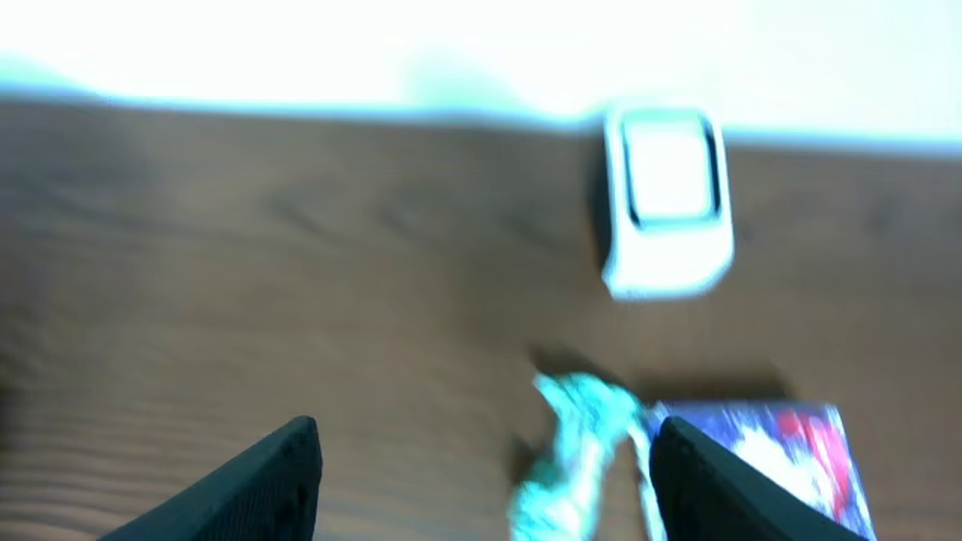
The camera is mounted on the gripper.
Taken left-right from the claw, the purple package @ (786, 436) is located 18.8 cm right.
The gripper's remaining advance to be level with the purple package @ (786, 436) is 15.5 cm.
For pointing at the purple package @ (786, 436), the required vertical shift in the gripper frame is down.
